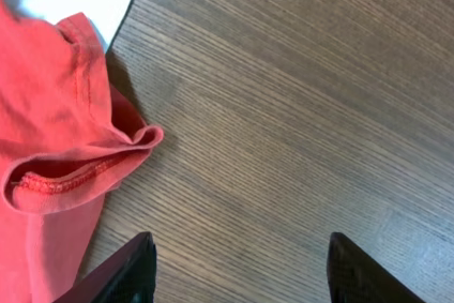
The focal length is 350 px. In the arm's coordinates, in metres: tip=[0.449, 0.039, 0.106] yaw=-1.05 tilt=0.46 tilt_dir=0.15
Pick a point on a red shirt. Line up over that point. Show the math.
Red shirt: at (26, 136)
Where the gripper would land: (209, 177)
Offset right in the picture ≈ -0.096 m
Offset up in the picture ≈ 0.025 m
Picture right, in the arm's axes = (cos(yaw), sin(yaw)) = (cos(-1.05), sin(-1.05)) = (0.498, -0.867)
Picture up, in the arm's axes = (-sin(yaw), cos(yaw)) = (0.867, 0.498)
Move = offset right × picture right + offset up × picture up = -0.096 × (0.498, -0.867) + 0.025 × (0.867, 0.498) = (-0.026, 0.096) m
Goal = tip + move = (0.449, 0.039) + (-0.026, 0.096) = (0.423, 0.135) m
Distance to move = √((-0.026)² + 0.096²) = 0.099 m
Lined up already (within 0.02 m)? 0.099 ≥ 0.02, so no
